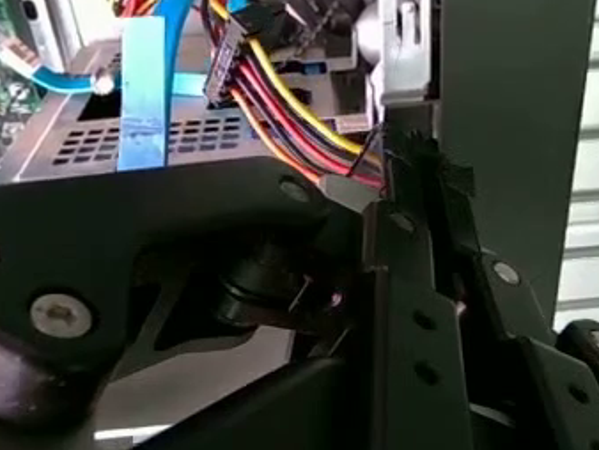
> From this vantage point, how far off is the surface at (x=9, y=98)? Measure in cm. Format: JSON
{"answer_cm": 32.6}
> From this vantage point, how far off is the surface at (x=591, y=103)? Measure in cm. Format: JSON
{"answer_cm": 35.4}
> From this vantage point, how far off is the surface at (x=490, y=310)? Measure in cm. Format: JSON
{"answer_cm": 11.1}
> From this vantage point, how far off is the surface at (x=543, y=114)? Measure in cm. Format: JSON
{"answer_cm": 16.6}
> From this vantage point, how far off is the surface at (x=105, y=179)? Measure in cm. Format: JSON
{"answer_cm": 9.3}
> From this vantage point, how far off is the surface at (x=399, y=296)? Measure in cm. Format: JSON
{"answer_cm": 9.4}
